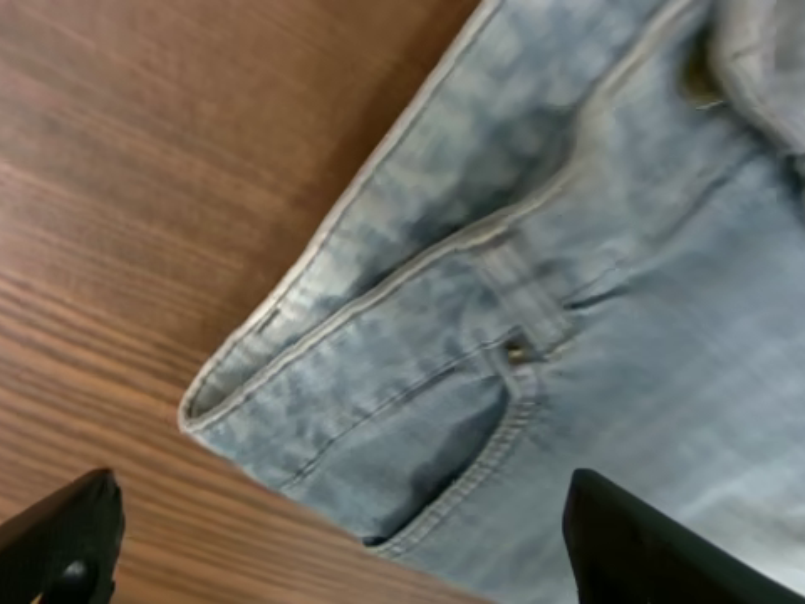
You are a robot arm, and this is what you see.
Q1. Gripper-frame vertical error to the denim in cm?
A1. 0.9 centimetres up

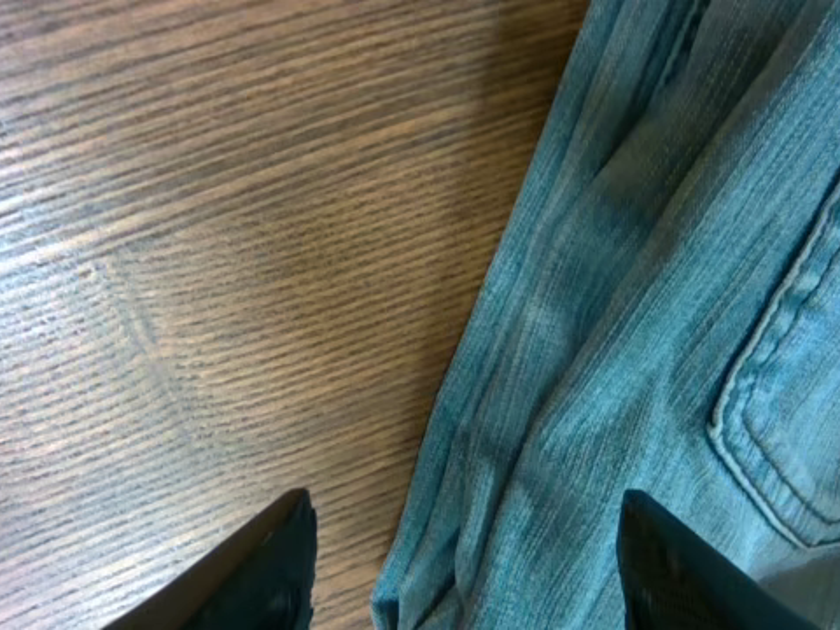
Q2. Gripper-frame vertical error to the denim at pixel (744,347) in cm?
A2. 1.0 centimetres up

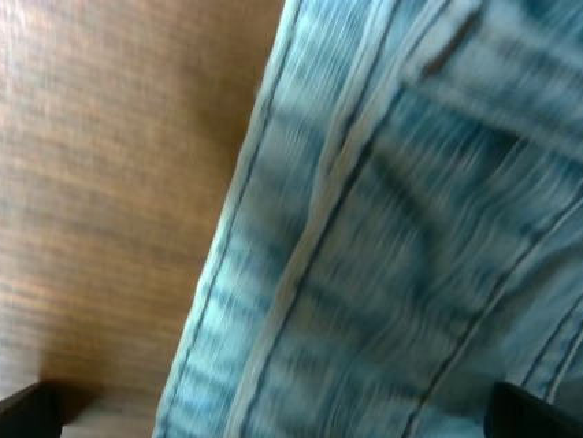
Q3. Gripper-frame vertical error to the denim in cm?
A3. 2.8 centimetres up

